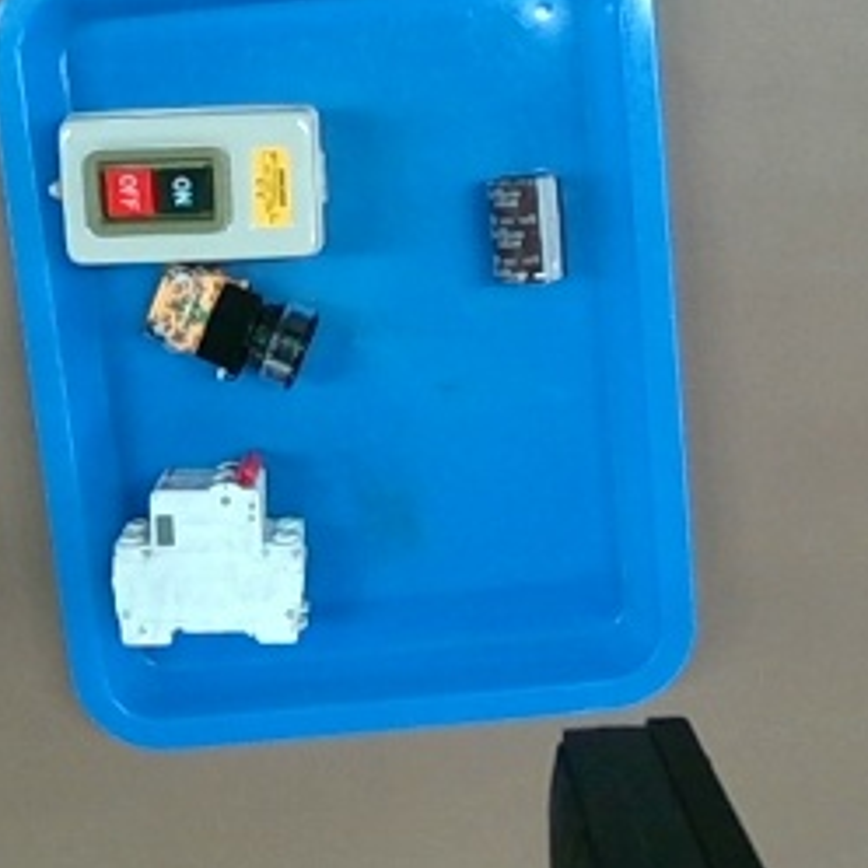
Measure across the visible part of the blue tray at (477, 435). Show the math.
Real span ~ 26.0 cm
Opposite edges: (28, 362), (672, 299)
Apparent span = sqrt((672 - 28)**2 + (362 - 299)**2) = 647 px
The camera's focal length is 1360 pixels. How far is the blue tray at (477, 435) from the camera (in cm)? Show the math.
Distance from the camera = focal length * real span / apparent span = 1360 * 26.0 / 647 = 54.7 cm
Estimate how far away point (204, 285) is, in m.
0.55
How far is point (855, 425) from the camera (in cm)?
58.0
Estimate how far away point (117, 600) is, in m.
0.56
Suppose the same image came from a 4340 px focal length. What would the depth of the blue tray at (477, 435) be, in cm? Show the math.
Distance from the camera = focal length * real span / apparent span = 4340 * 26.0 / 647 = 174.4 cm
